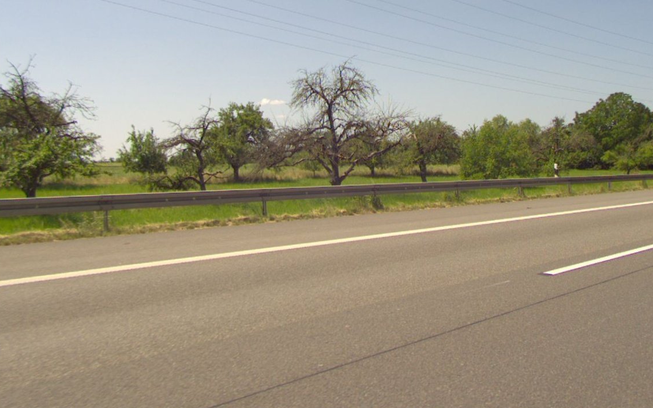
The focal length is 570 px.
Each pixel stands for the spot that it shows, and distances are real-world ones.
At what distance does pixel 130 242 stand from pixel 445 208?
31.4 ft

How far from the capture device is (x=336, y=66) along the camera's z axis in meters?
37.2

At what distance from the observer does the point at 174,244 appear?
9.83 m

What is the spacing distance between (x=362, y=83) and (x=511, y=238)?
27.9 metres

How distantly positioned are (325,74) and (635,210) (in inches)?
976

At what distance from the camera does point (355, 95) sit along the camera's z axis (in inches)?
1538

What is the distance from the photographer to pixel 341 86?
37426 millimetres

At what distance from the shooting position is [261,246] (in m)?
9.62

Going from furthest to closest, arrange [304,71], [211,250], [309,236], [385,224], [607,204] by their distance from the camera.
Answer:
[304,71] > [607,204] > [385,224] > [309,236] > [211,250]

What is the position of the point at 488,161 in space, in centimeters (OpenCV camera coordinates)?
(1378, -353, 4862)

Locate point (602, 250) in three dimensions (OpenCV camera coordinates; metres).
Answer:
(4.35, 0.70, 9.10)

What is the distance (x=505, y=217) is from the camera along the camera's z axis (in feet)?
46.6

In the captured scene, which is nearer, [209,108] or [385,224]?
[385,224]

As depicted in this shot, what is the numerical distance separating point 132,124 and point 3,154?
1035 inches

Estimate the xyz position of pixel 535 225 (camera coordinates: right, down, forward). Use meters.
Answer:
(4.51, 0.44, 12.45)

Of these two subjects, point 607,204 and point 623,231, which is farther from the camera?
point 607,204

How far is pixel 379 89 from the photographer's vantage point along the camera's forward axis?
3790 centimetres

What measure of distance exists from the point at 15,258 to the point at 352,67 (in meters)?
31.1

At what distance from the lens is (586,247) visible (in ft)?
30.8

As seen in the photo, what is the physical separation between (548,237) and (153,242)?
7139mm

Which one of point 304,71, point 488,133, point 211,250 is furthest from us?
point 488,133

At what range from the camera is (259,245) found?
980 centimetres

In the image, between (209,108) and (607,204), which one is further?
(209,108)
